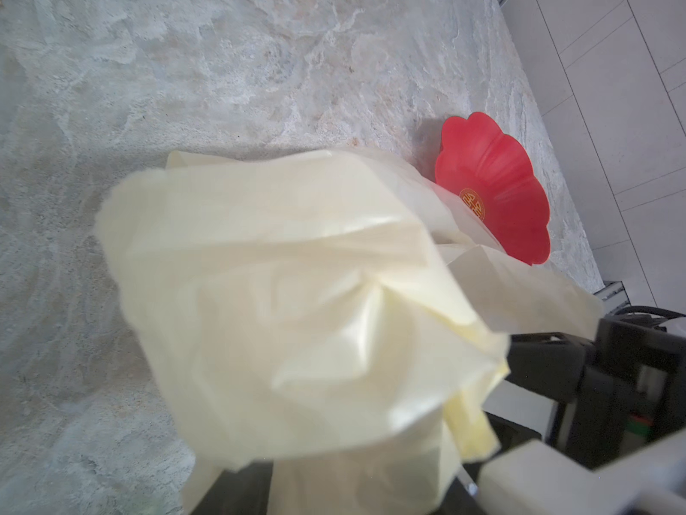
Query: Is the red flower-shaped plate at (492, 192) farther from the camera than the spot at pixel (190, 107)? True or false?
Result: true
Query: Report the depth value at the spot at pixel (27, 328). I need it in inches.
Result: roughly 8.2 inches
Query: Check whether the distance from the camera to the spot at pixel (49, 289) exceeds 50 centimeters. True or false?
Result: false
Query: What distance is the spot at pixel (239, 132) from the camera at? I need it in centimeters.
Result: roughly 32.3 centimeters
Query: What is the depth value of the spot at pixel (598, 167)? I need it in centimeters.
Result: roughly 66.3 centimeters
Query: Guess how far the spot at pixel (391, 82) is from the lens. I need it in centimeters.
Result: roughly 45.7 centimeters
